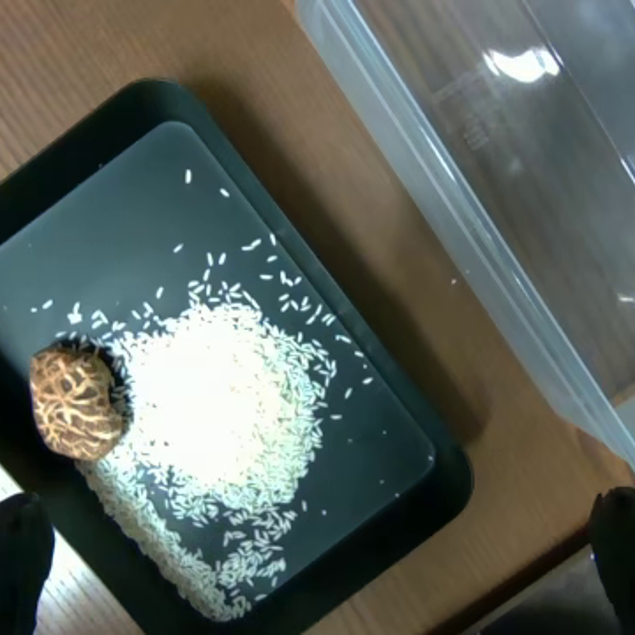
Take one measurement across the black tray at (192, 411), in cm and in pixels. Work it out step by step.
Physical size ~ 28.5 cm
Endpoints: (12, 176), (338, 602)
Apparent size = sqrt((338 - 12)**2 + (602 - 176)**2) = 536 px
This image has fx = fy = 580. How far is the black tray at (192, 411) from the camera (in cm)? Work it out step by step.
Distance = focal length * physical size / apparent size = 580 * 28.5 / 536 = 30.8 cm
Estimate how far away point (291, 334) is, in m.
0.324
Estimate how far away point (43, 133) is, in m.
0.309
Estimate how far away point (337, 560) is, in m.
0.331
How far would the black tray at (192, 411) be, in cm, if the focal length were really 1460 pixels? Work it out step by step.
Distance = focal length * physical size / apparent size = 1460 * 28.5 / 536 = 77.6 cm
